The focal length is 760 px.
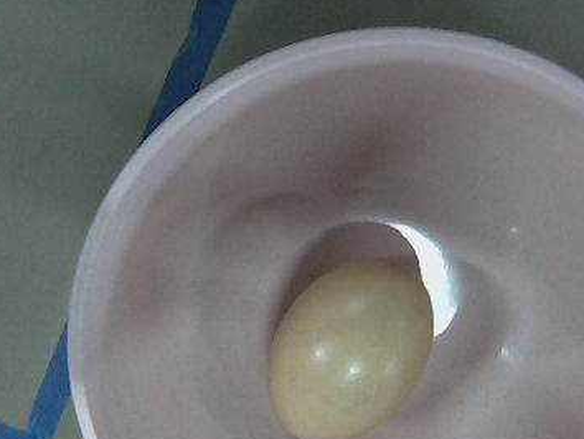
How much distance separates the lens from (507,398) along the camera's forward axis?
0.232 metres

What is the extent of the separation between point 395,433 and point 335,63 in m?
0.126

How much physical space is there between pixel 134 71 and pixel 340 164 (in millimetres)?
67

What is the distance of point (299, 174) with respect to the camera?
218mm

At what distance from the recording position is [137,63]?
23.2 centimetres

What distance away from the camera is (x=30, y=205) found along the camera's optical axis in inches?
9.52

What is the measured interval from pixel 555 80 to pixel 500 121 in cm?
3.4

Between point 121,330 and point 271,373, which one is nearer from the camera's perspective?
point 121,330

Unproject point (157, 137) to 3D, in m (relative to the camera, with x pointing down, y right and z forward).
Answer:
(-0.017, -0.028, 0.164)

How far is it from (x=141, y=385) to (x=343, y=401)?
54 millimetres

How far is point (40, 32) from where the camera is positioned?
23.2 cm

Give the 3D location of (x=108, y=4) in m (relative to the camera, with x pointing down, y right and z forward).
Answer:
(-0.062, -0.053, 0.229)

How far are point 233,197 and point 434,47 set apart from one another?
2.93 inches

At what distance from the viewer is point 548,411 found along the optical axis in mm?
220

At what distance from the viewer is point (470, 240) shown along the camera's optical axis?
0.229 metres

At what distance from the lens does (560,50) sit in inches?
8.76

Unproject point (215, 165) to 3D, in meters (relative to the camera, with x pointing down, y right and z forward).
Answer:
(-0.013, -0.019, 0.193)

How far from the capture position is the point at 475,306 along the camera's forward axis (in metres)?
0.234

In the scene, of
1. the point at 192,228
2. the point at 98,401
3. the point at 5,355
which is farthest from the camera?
the point at 5,355

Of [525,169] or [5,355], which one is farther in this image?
[5,355]

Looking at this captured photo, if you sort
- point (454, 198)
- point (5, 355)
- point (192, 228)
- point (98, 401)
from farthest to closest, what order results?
point (5, 355)
point (454, 198)
point (192, 228)
point (98, 401)

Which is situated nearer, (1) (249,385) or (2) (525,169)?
(2) (525,169)

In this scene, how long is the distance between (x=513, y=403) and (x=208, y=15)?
0.488ft
